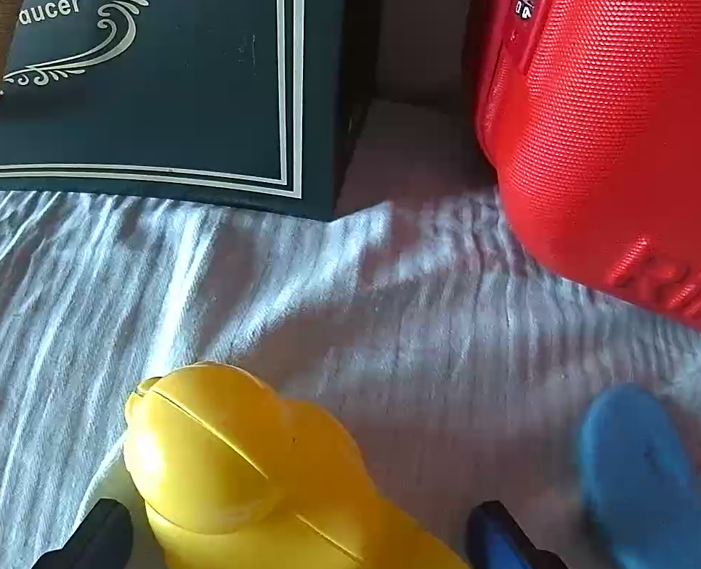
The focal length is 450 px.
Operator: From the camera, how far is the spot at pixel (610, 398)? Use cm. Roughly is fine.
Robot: 14 centimeters
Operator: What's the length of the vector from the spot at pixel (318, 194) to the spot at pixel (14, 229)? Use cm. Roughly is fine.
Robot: 14 centimeters
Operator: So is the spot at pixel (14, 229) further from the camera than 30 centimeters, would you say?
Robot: no
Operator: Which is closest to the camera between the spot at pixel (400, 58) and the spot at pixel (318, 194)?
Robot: the spot at pixel (318, 194)
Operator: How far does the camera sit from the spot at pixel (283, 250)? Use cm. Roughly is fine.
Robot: 17 centimeters
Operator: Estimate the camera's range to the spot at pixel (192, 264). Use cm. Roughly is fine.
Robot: 16 centimeters
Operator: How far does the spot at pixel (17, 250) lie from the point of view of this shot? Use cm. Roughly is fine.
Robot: 16 centimeters
